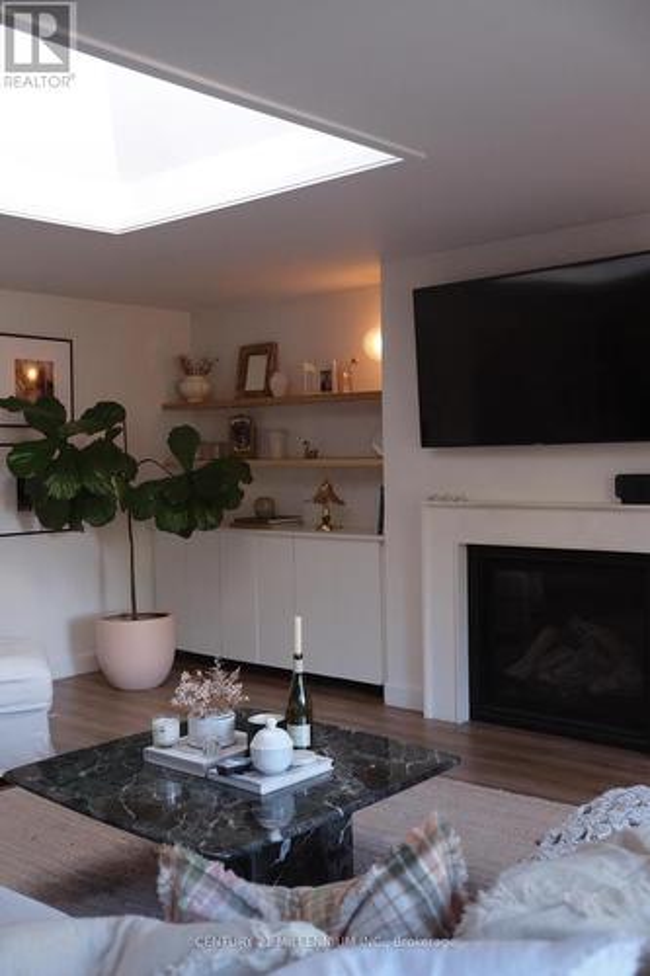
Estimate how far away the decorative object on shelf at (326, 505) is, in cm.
586.9
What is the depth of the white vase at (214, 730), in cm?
306.1
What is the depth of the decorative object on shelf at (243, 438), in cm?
634.8
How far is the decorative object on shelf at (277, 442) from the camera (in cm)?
616.4
